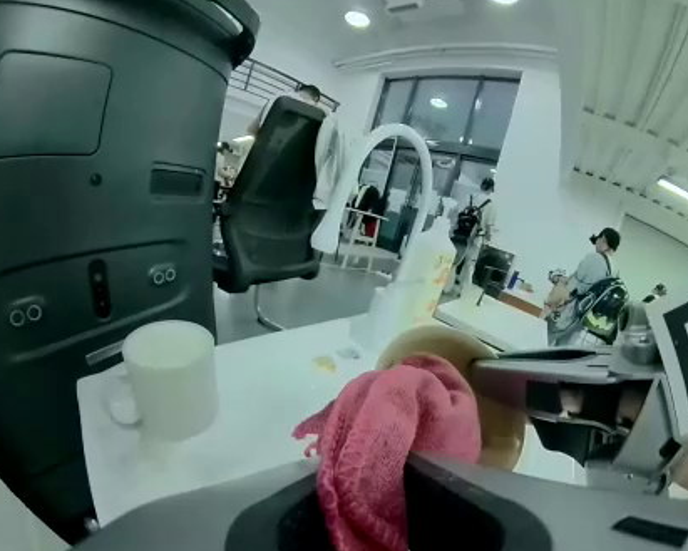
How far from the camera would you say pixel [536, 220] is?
401.9 centimetres
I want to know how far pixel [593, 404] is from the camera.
8.4 centimetres
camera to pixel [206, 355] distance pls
21.1 centimetres
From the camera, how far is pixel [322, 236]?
28.1 centimetres
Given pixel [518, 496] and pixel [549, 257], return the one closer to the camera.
pixel [518, 496]
